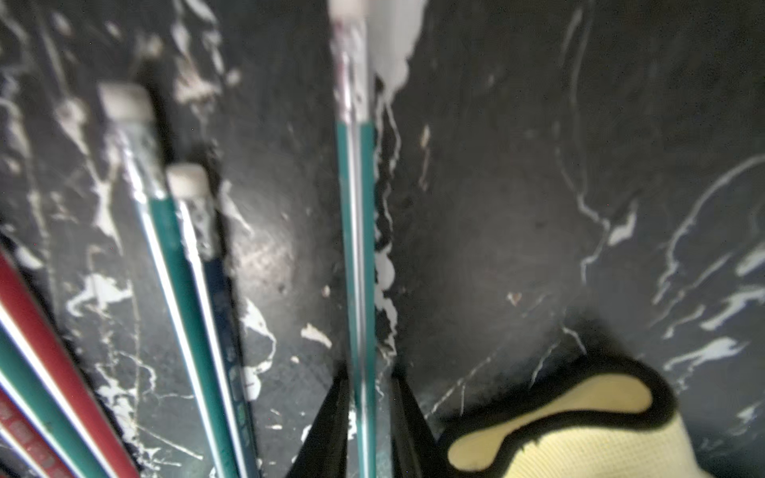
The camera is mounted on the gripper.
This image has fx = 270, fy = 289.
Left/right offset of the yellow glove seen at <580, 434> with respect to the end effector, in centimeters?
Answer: 6.5 right
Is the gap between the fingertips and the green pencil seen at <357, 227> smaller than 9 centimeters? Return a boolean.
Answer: true
